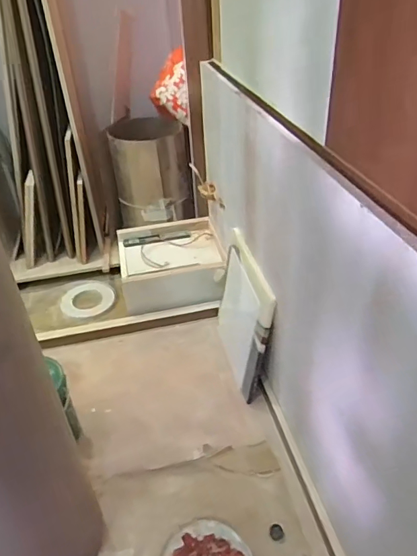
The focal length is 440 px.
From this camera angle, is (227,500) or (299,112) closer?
(299,112)

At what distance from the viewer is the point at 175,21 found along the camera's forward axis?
7.251 ft

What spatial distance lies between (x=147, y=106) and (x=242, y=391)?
5.882ft

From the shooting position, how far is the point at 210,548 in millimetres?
737

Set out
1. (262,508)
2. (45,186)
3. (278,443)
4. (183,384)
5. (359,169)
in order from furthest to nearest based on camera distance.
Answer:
(45,186), (183,384), (278,443), (262,508), (359,169)

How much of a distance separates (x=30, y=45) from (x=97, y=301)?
1.115 meters

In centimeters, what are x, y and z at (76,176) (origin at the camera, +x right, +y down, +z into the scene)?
(-61.5, -47.1, 205.5)

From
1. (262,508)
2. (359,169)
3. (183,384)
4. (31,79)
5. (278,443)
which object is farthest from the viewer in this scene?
(31,79)

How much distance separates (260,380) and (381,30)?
0.879 meters

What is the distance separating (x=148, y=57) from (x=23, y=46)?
0.716 m

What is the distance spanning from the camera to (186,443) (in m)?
1.136

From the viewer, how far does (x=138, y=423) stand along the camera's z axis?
3.927 feet

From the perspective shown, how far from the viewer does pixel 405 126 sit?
48.2cm

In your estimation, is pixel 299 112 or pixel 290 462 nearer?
pixel 299 112

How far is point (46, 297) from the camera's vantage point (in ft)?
7.536

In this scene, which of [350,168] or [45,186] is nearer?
[350,168]

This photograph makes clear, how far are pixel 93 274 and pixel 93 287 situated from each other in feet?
0.254

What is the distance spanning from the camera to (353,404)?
0.703 meters

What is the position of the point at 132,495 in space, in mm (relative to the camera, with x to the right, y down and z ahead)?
(-176, 502, 1020)

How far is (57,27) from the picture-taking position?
213.0cm

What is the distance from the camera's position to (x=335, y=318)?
707 millimetres

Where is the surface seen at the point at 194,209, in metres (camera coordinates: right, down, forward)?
(-0.072, -0.345, 2.208)

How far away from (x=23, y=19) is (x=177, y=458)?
5.564 feet
